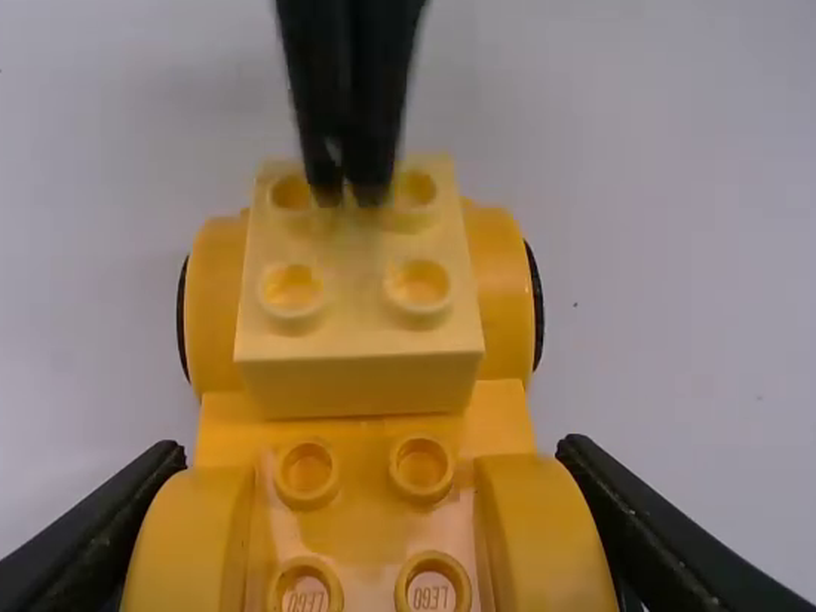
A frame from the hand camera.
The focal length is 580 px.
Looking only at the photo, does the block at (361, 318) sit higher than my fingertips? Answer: yes
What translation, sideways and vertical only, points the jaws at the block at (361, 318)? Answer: left 0.2 cm, then up 3.2 cm
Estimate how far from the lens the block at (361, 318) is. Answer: 7.6 cm
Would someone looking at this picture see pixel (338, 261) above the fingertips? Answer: yes
